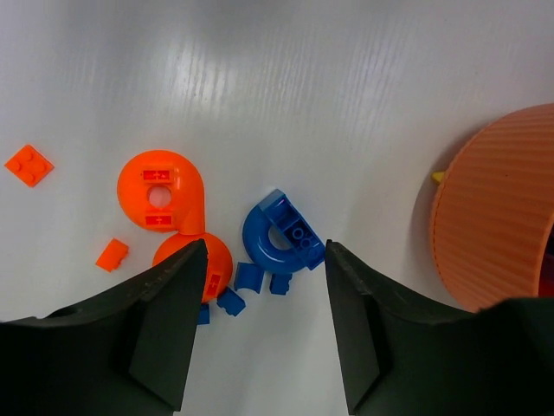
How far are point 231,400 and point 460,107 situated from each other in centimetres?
25.1

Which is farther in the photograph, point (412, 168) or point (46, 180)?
point (412, 168)

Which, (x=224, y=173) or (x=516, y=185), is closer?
(x=516, y=185)

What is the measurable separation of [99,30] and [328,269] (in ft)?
0.538

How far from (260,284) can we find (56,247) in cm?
11.9

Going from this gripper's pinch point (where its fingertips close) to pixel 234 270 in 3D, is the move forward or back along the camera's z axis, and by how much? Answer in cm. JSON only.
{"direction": "forward", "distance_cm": 6.5}

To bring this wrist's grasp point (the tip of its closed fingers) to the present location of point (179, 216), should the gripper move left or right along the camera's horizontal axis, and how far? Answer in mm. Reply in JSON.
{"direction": "left", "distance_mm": 50}

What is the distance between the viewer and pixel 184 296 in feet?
0.385

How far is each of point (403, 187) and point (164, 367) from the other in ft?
0.599

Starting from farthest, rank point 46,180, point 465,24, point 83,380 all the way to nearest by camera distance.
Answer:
1. point 465,24
2. point 46,180
3. point 83,380

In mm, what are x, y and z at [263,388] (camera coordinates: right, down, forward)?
(-12, 126, 236)

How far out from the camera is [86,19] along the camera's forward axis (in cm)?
16.9

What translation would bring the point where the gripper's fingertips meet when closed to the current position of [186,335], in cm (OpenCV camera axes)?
(-2.6, 2.6, -3.0)

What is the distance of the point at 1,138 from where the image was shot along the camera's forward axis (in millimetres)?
172

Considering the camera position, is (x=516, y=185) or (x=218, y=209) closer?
(x=516, y=185)

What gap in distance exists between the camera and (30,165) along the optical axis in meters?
0.176

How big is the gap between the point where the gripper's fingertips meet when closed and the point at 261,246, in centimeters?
5.4

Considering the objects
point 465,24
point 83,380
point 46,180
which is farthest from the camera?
point 465,24

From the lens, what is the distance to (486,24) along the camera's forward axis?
0.213 m

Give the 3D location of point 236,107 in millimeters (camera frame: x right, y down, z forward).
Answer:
(-25, -58, 193)

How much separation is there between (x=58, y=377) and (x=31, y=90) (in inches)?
6.68

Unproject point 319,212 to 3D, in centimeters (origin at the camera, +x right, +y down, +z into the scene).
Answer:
(2.5, 0.3, 21.7)

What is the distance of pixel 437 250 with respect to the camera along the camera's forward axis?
0.208 metres

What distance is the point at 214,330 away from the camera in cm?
21.9

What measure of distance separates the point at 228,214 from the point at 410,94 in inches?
5.38

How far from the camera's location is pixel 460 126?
225mm

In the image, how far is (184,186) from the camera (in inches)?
7.39
